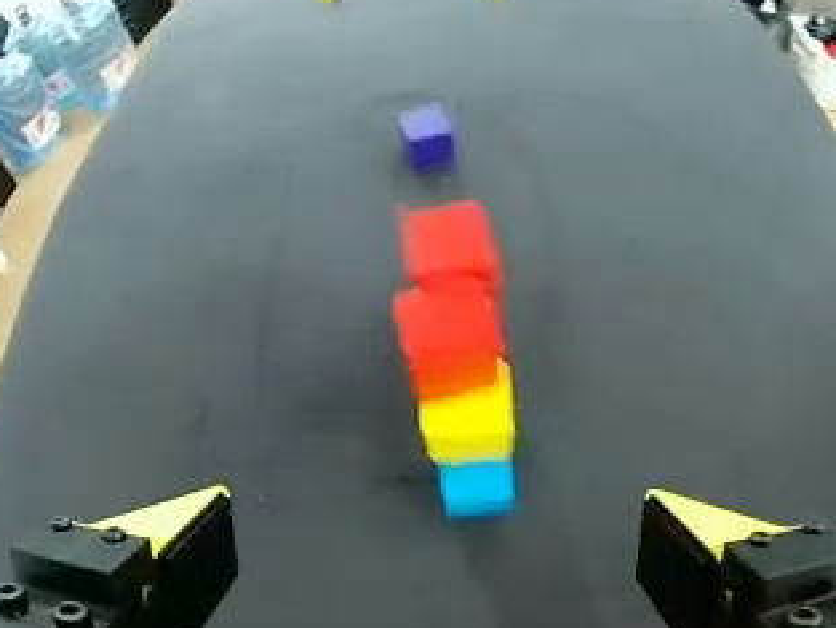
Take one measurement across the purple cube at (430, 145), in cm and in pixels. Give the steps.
Real size ~ 4.7 cm
Edge pixels: (421, 105), (437, 170)
Apparent size = sqrt((437 - 421)**2 + (170 - 105)**2) = 67 px
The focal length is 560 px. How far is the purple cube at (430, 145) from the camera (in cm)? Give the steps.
Depth = focal length * real size / apparent size = 560 * 4.7 / 67 = 39.3 cm
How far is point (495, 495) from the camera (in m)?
0.234
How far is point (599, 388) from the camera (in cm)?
29.1
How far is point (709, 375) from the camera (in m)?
0.288
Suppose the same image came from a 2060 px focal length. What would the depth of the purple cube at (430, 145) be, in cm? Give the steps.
Depth = focal length * real size / apparent size = 2060 * 4.7 / 67 = 144.5 cm
